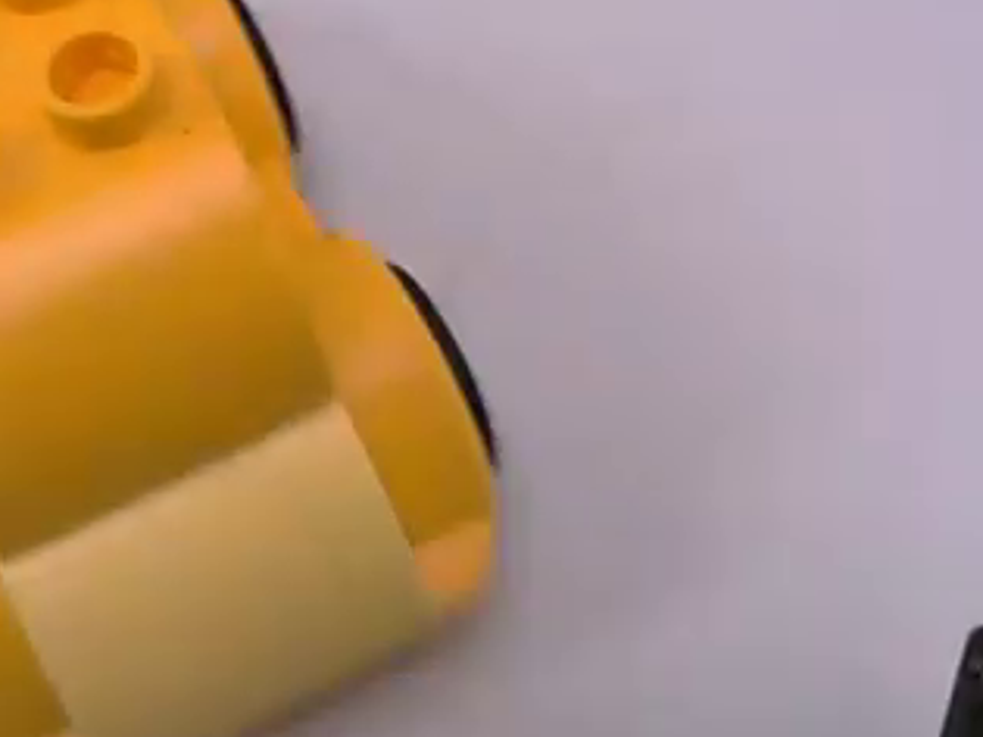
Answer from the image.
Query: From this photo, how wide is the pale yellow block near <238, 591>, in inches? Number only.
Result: 1.3
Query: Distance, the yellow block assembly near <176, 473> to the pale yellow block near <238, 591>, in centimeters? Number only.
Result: 1.2
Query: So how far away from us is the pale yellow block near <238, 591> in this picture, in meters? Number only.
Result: 0.103
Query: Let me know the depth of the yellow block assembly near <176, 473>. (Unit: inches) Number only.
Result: 4.0
